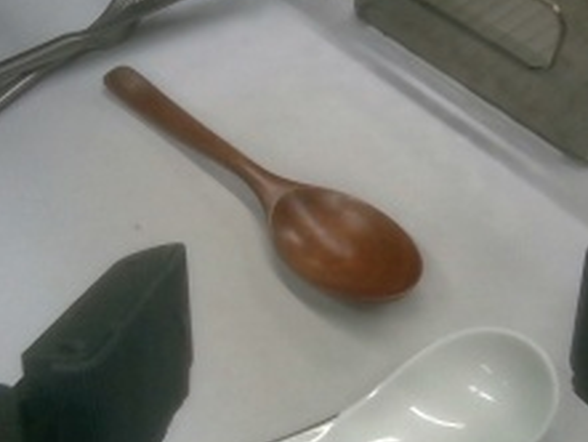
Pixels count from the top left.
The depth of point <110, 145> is 26.7 cm.
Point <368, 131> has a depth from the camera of 26.2 cm.
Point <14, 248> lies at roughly 23.7 cm from the camera.
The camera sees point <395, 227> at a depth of 21.3 cm.
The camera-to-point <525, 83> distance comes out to 24.0 cm.
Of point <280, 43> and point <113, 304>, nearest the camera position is point <113, 304>.
